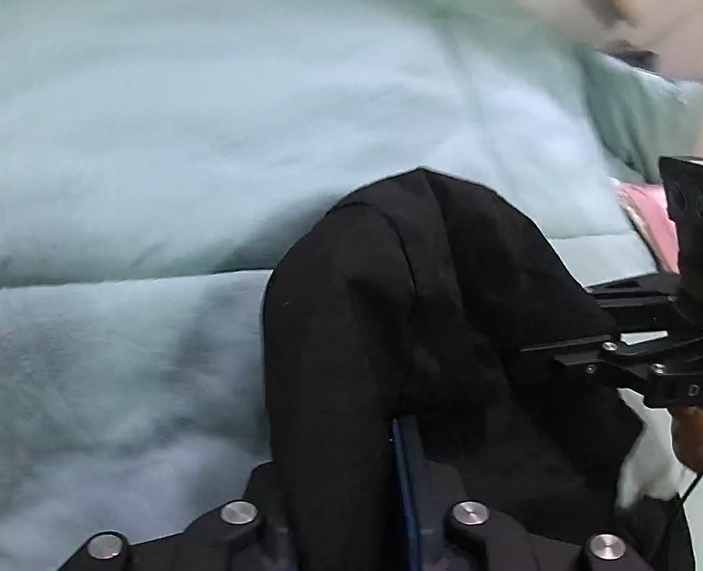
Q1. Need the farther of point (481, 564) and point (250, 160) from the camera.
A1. Point (250, 160) is further.

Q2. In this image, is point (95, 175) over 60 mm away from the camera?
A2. Yes.

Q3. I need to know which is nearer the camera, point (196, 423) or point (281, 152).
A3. Closer: point (196, 423)

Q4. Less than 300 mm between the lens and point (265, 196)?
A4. Yes.

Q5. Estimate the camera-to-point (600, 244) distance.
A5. It's about 409 mm away.

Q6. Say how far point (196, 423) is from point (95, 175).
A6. It's about 89 mm.

